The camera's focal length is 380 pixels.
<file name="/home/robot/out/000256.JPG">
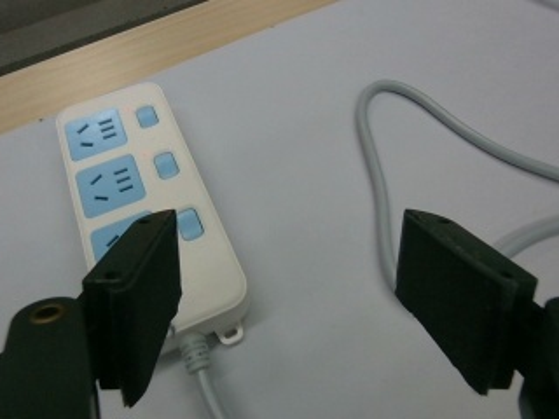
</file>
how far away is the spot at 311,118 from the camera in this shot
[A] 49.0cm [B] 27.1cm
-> B
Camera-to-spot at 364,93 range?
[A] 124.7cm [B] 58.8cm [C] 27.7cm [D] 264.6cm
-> C
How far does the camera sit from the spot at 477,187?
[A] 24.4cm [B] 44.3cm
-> A
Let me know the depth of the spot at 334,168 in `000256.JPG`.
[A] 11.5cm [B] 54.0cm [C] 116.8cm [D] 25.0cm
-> D
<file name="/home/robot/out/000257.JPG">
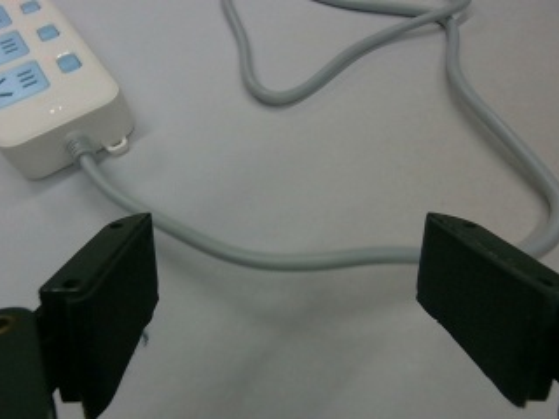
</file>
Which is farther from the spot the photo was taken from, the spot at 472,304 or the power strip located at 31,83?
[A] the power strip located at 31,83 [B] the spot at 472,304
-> A
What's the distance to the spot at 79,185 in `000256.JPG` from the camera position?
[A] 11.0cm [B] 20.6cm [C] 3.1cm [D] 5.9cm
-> B
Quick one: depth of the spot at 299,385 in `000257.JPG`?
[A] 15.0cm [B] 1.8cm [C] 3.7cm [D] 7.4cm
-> A
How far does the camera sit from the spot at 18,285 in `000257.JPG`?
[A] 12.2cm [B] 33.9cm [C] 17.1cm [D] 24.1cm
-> C
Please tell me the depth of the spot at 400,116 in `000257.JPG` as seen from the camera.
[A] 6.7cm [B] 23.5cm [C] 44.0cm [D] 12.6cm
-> B
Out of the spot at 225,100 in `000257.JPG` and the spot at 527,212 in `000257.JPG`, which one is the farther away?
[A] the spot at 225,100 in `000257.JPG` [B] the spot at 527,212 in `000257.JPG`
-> A
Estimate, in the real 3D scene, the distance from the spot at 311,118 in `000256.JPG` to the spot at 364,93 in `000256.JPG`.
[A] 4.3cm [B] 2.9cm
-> A
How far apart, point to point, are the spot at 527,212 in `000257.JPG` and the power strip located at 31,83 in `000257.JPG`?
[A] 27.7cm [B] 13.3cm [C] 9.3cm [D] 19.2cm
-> A
